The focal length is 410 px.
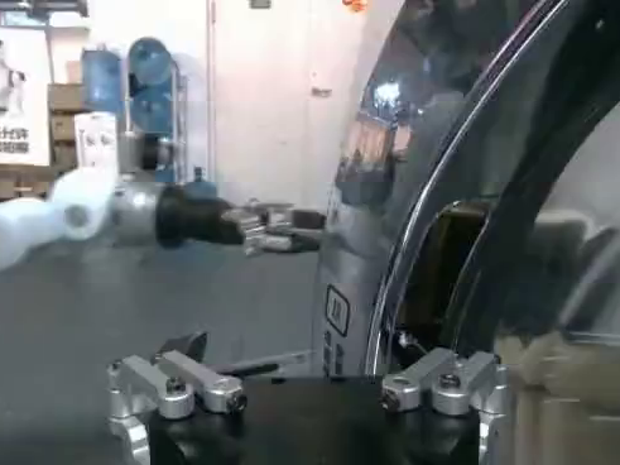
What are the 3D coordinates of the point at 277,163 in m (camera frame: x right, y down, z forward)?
(-0.262, -0.535, 3.220)

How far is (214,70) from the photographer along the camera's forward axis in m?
3.049

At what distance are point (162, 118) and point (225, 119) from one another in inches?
19.54

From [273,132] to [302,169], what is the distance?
36.6cm

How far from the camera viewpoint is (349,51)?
10.141 ft

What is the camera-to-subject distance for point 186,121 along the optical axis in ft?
10.086

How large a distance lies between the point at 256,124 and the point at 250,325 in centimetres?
200.2

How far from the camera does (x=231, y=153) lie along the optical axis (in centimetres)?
317.7

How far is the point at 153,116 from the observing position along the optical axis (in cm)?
281.1

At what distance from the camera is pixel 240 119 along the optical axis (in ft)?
10.293

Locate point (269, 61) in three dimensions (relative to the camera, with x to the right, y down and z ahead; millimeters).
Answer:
(-306, -1276, 3073)

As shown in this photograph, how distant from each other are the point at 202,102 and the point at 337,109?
1024mm

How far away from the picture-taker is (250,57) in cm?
305.6

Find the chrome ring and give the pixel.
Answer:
(428,228)

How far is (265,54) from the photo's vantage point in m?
3.063
